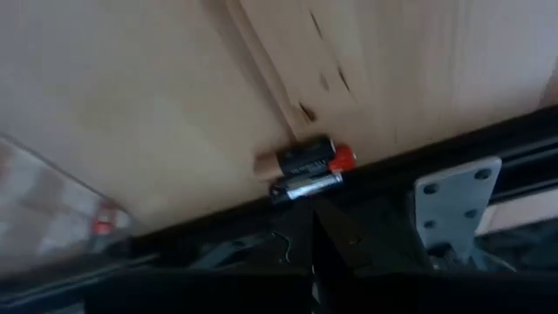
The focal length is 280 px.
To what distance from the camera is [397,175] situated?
17.2 cm

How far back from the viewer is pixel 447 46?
0.409 feet

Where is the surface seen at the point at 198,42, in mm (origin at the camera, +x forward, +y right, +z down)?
(113, -33, -47)

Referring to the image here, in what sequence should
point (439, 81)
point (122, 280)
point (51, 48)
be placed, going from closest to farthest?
point (122, 280), point (51, 48), point (439, 81)

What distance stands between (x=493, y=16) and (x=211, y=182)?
0.164 meters

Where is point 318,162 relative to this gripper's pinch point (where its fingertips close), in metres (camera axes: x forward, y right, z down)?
(0.047, 0.010, -0.016)

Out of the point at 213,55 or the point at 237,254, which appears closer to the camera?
the point at 213,55

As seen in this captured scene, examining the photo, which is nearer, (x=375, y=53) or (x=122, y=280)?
(x=122, y=280)

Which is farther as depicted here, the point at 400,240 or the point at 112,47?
the point at 400,240

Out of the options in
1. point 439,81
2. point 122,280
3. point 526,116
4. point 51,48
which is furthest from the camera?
point 526,116

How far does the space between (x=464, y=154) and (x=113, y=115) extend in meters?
0.191

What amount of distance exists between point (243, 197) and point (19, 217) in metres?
0.135

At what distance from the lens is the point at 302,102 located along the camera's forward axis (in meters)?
0.140

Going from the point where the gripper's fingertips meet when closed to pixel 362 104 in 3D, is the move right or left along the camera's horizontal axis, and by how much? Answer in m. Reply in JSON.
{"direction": "right", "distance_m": 0.031}

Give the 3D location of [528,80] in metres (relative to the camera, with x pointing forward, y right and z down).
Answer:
(0.142, 0.126, -0.040)

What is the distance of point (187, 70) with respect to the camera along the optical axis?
4.79 inches

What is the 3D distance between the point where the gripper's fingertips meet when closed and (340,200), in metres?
0.071

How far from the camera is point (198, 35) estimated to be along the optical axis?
11.1 cm

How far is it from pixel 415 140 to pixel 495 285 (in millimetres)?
146

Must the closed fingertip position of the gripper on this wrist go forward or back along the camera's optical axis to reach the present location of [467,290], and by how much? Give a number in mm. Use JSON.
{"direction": "back", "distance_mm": 74}

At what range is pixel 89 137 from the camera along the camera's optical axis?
0.143 m

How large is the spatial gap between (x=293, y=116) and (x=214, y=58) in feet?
0.158

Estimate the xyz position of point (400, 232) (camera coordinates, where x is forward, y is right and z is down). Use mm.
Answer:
(153, 65, 40)

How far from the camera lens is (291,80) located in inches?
5.13

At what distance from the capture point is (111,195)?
0.178m

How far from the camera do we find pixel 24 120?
0.132m

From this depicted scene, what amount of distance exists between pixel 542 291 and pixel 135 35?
13.2 centimetres
